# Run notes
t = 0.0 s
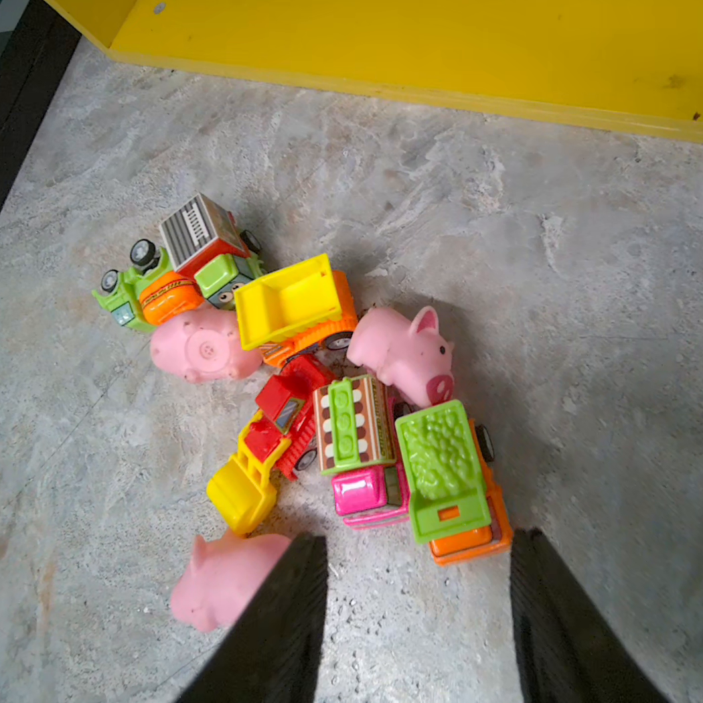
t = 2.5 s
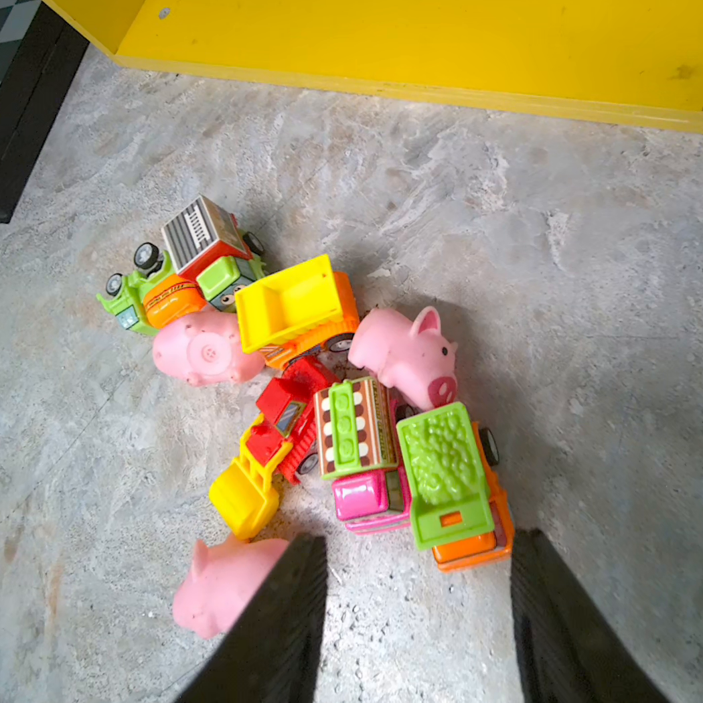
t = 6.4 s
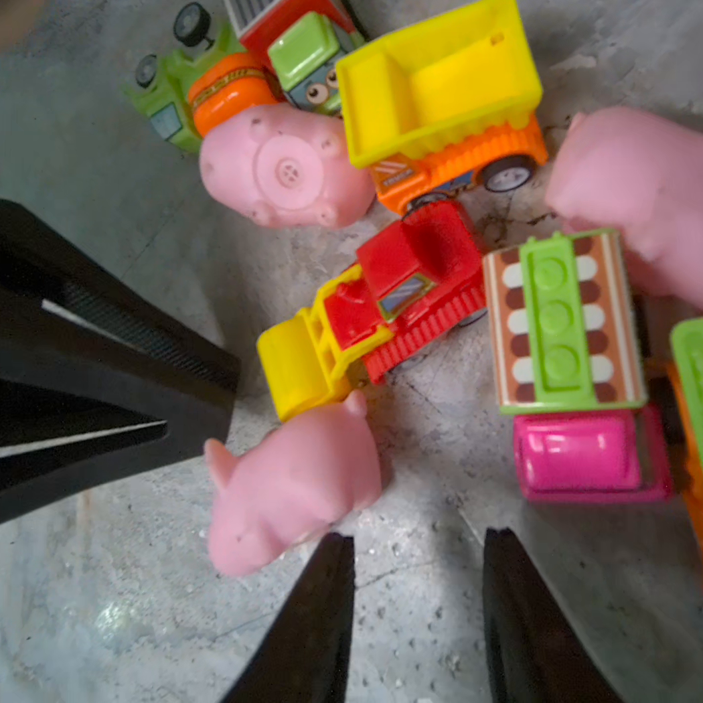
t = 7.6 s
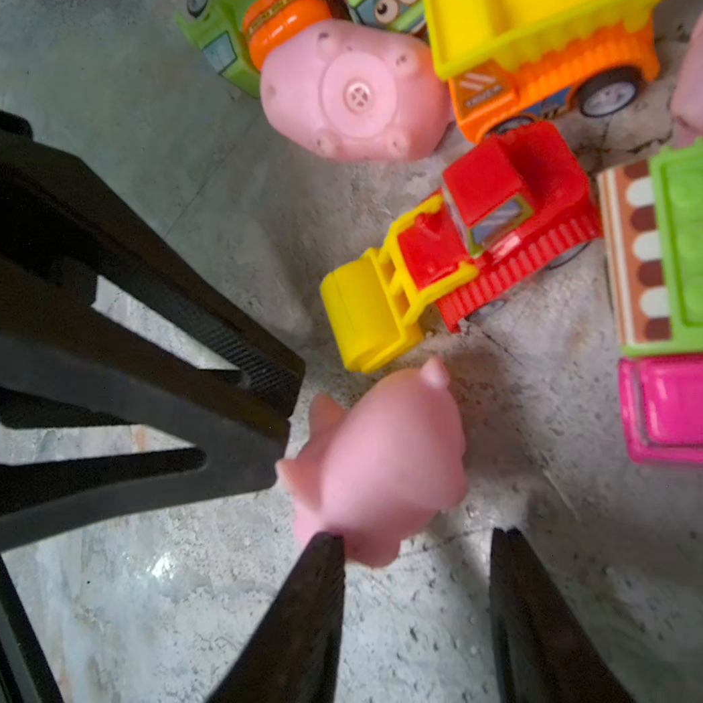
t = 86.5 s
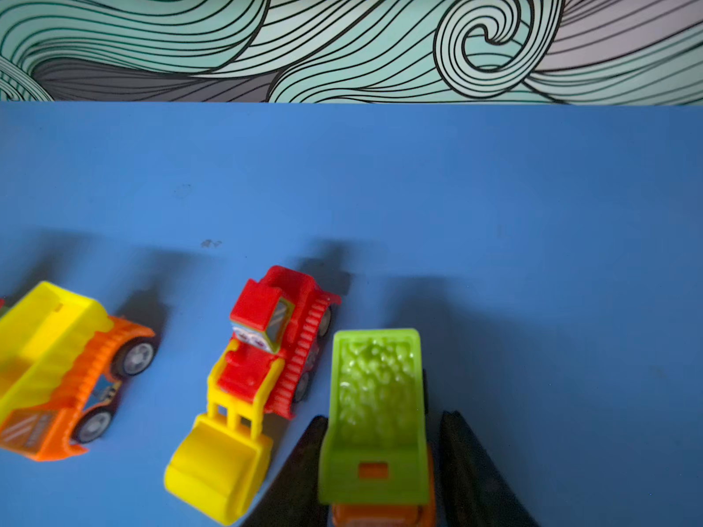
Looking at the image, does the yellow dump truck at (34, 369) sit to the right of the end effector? Nope.
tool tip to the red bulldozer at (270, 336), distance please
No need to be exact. Approximately 45 mm.
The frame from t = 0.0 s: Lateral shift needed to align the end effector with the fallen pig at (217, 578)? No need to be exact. Left: 69 mm.
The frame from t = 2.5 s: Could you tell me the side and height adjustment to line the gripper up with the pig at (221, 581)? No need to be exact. Left: 67 mm, down: 66 mm.
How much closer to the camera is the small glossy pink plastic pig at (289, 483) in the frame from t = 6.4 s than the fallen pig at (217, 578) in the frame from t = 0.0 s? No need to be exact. 57 mm.
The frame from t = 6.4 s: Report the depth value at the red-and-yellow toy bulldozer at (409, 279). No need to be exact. Approximately 95 mm.
